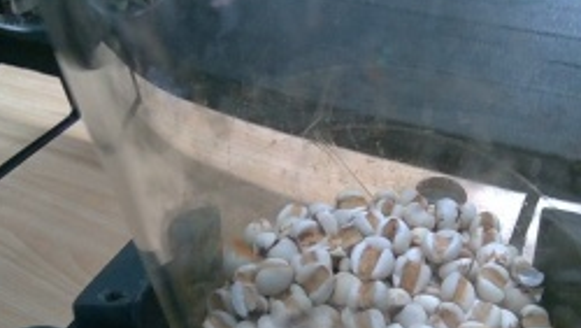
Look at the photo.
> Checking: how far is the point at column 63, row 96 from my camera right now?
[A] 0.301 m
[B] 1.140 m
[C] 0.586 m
C
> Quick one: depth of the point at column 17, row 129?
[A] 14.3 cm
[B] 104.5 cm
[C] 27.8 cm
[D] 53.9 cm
D
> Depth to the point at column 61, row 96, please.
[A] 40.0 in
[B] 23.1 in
B
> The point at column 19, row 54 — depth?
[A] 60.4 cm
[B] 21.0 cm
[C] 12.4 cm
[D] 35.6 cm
B
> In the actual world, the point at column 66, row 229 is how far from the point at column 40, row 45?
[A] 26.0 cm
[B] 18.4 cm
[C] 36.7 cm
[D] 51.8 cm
A
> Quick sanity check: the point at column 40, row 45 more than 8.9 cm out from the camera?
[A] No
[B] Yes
B
